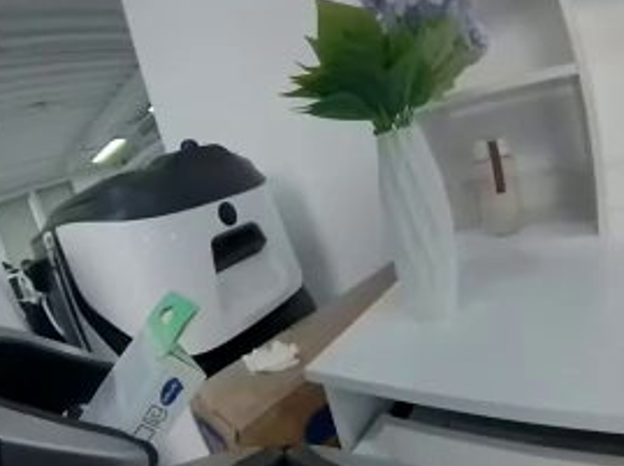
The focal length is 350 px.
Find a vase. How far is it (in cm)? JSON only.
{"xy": [411, 188], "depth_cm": 33.1}
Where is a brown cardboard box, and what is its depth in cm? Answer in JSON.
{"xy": [242, 406], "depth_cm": 46.8}
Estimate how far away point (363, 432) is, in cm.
41.7
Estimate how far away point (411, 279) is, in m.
0.367
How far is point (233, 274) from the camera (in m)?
0.754
